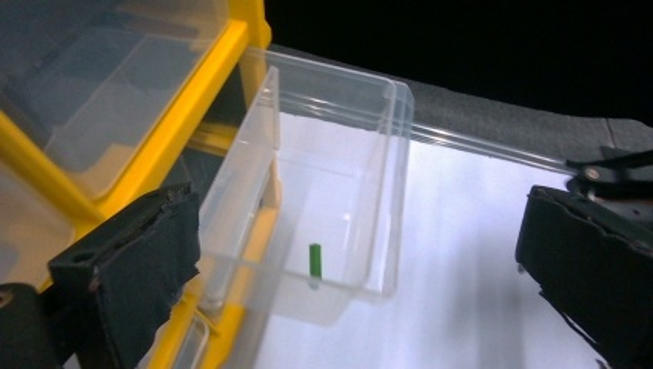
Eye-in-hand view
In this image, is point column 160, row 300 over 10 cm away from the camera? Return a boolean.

False

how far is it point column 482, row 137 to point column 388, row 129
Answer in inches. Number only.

47.4

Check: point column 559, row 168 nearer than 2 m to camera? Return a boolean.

True

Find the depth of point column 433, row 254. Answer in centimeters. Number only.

34.2

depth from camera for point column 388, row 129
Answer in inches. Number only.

6.4

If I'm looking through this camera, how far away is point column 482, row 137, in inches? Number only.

48.3

